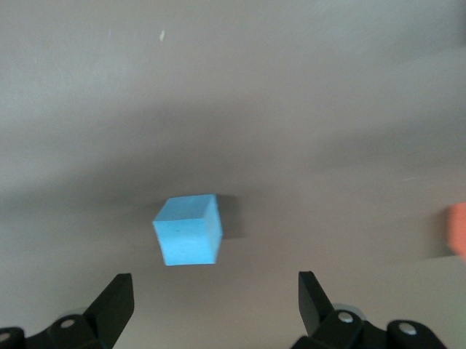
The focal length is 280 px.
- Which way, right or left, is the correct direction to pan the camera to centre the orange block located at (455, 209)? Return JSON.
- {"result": "right"}
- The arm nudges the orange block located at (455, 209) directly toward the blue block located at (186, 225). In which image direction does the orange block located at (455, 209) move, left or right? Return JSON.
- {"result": "left"}
